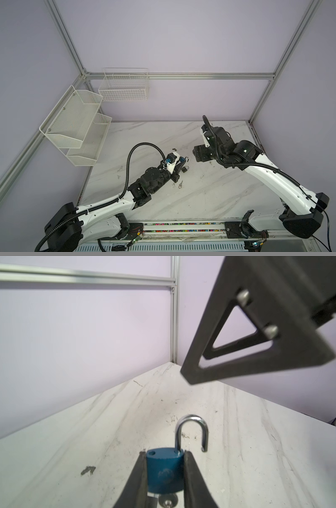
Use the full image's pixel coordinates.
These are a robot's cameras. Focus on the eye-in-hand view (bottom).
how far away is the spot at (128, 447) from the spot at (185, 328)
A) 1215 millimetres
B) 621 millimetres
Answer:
B)
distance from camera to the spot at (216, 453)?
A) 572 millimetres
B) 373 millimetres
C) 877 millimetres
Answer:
B)
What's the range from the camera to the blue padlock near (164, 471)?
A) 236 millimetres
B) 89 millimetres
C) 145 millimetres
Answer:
B)
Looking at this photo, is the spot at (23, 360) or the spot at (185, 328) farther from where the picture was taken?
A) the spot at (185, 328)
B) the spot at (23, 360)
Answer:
A)
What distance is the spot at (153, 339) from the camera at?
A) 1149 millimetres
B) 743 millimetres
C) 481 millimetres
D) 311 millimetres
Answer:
B)
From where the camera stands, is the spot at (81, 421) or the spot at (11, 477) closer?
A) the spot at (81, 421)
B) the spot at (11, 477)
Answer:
B)
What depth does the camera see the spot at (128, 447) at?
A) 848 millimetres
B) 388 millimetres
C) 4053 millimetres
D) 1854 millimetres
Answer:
B)
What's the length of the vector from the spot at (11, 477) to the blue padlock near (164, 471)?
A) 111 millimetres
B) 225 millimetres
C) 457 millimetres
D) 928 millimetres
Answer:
C)
